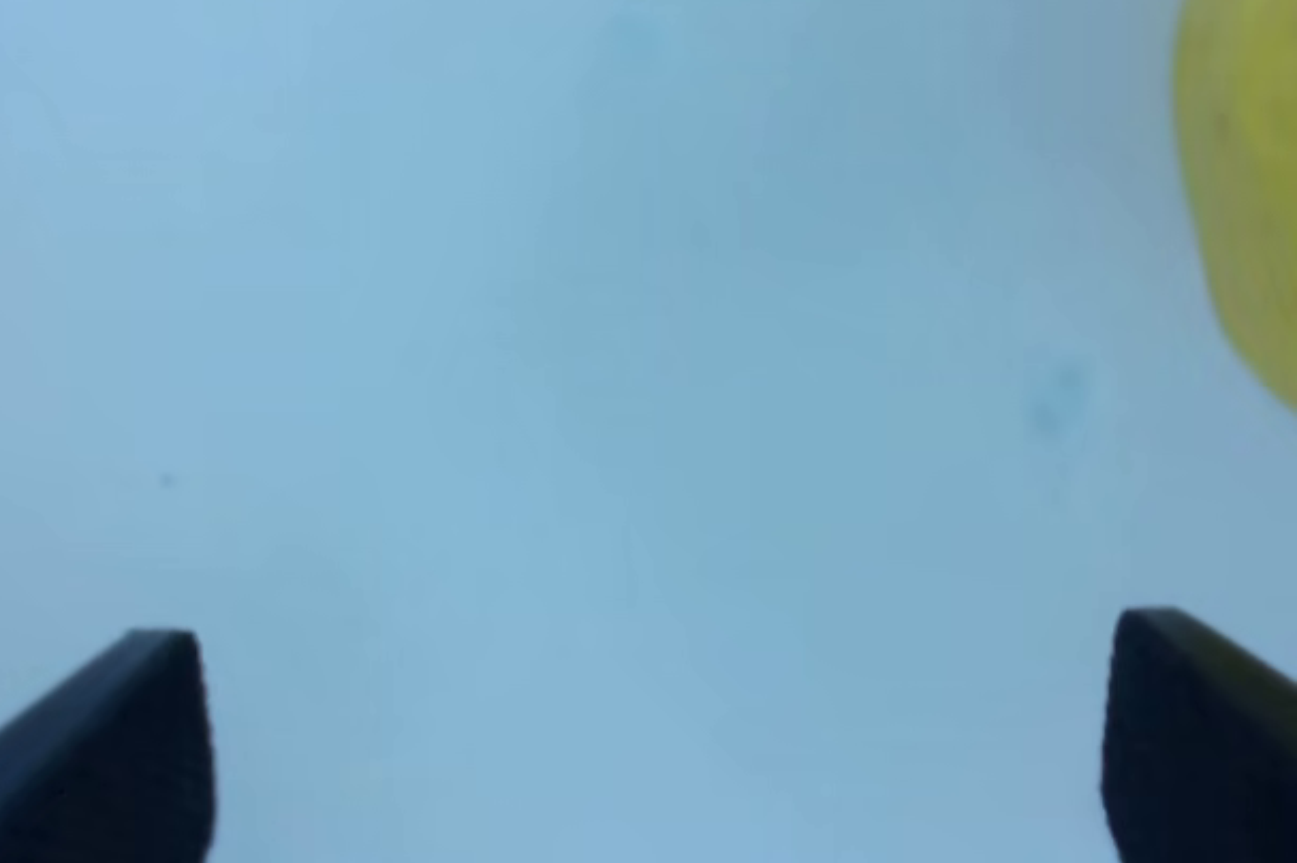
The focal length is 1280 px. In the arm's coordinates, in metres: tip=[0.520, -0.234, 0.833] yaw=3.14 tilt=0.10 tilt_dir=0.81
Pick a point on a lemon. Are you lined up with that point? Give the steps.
Lemon: pixel (1246, 161)
Spot straight below the gripper: (680, 247)
Offset right in the picture ≈ 0.088 m
Offset up in the picture ≈ 0.016 m
Picture right, in the arm's axes = (cos(yaw), sin(yaw)) = (cos(3.14), sin(3.14)) = (-1.000, 0.002)
Picture up, in the arm's axes = (-sin(yaw), cos(yaw)) = (-0.002, -1.000)
Move = offset right × picture right + offset up × picture up = 0.088 × (-1.000, 0.002) + 0.016 × (-0.002, -1.000) = (-0.088, -0.016) m
Goal = tip + move = (0.520, -0.234) + (-0.088, -0.016) = (0.432, -0.250) m
Distance to move = √((-0.088)² + (-0.016)²) = 0.089 m
Lined up (within 0.02 m)? 0.089 ≥ 0.02, so no
